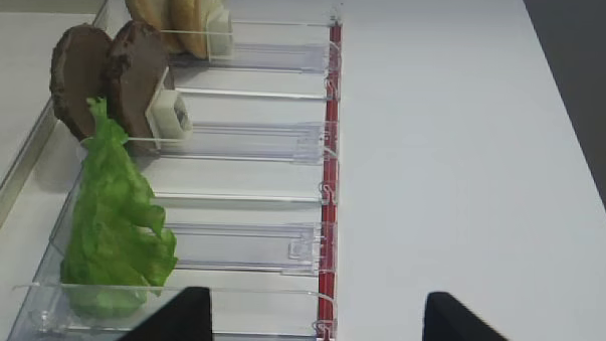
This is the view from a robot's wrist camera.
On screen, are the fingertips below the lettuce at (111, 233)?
yes
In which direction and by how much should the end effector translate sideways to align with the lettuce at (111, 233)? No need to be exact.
left: 5 inches
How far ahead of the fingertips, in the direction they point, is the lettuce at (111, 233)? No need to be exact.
6 inches
